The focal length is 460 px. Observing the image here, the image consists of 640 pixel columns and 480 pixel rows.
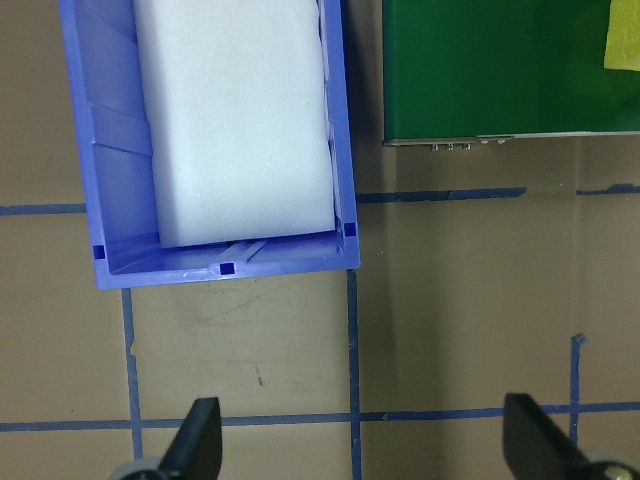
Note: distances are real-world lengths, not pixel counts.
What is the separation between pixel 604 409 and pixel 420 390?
0.561 feet

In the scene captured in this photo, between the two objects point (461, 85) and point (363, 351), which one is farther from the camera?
point (363, 351)

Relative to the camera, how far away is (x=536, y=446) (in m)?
0.118

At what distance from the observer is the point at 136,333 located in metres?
0.425

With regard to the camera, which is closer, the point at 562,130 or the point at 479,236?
the point at 562,130

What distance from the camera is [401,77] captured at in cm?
32.0

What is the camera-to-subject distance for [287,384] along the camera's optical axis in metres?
0.428

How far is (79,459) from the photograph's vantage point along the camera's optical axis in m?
0.442

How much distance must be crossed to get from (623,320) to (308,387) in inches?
11.44

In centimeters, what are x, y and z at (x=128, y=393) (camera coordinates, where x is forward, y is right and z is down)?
(43.3, -18.3, 14.3)

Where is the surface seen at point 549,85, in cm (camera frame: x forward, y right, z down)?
(31.9, 15.6, -10.7)

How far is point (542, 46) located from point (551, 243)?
0.559 feet

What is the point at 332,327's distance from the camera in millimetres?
420

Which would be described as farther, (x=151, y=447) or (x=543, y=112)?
(x=151, y=447)

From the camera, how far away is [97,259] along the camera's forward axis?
11.54 inches

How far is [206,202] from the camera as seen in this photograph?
37.8 cm

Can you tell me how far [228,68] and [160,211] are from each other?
0.128 meters

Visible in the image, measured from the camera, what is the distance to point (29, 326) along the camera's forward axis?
0.426 meters

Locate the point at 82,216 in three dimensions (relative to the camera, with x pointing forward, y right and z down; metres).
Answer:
(0.411, -0.215, -0.021)

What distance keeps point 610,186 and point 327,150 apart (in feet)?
0.811

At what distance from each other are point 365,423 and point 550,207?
25.6 centimetres
